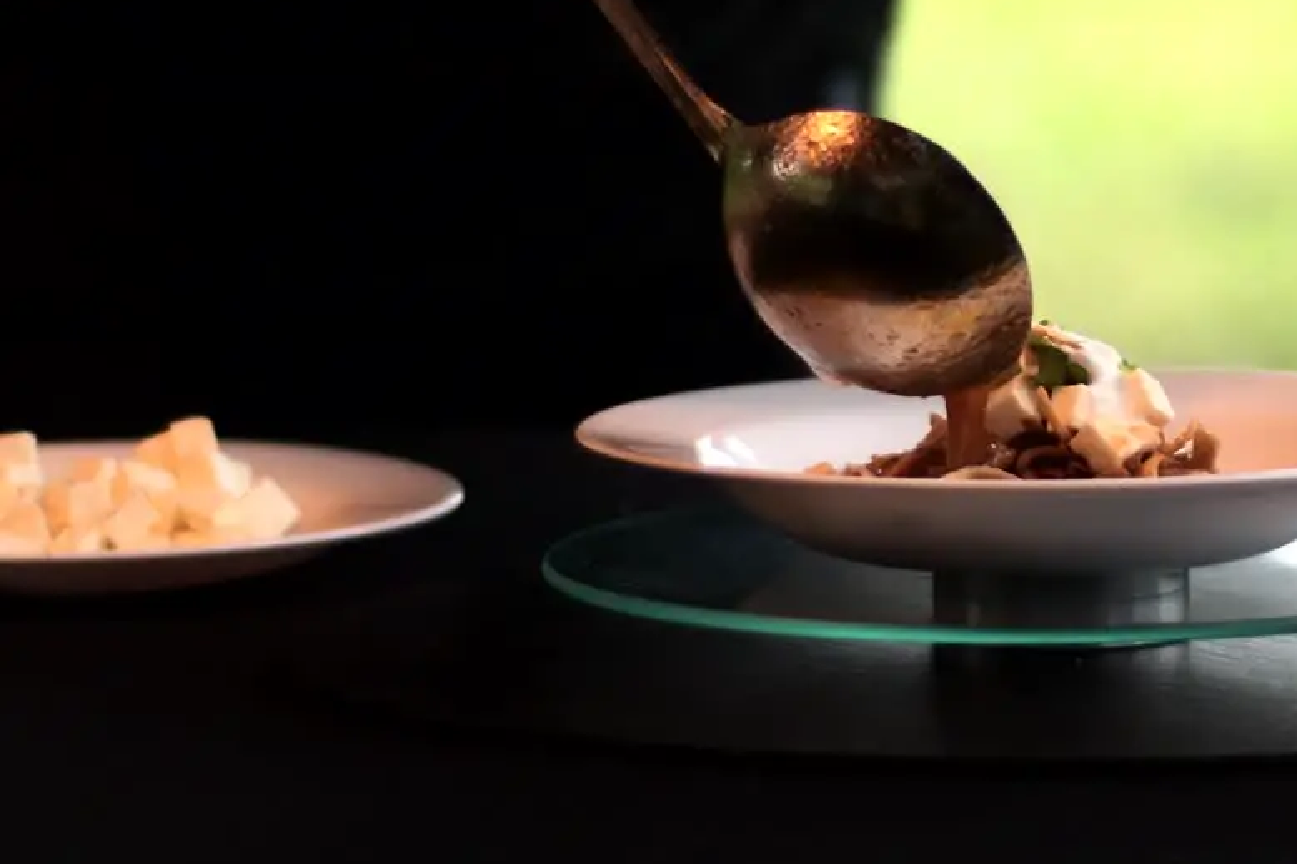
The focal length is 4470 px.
(1) Work out how far the spot at (450, 144) is from the black slate board @ (1063, 691).
Solution: 0.77 metres
(2) What's the z-distance of the spot at (119, 413) from the camera?
Solution: 1.88 metres
(3) Under 2 metres from the camera, the food in bowl @ (1056, 423)?
Solution: Yes
(4) What is the depth value of the white plate @ (1058, 518)?
Solution: 1.16 metres
(5) How much is the distance from the spot at (119, 413) to the spot at (237, 89)?
Solution: 0.15 metres
(6) Hey, which is nearer the camera, the spot at (686, 190) or the black slate board?
Solution: The black slate board
(7) In this image, is the round glass disc over 0.49 metres away from the camera?
Solution: Yes
